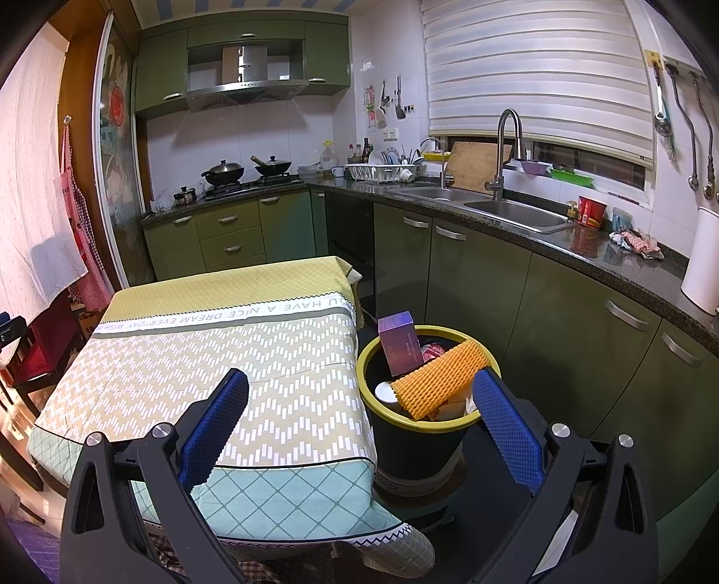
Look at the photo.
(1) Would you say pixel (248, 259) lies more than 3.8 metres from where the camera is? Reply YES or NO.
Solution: NO
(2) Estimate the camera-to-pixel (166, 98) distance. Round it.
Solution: ~1.2 metres
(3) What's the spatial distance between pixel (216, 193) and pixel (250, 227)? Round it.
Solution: ~0.4 metres
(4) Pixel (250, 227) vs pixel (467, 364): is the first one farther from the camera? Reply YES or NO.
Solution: YES
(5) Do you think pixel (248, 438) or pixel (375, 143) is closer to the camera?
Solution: Pixel (248, 438)
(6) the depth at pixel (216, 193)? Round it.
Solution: ~1.8 metres
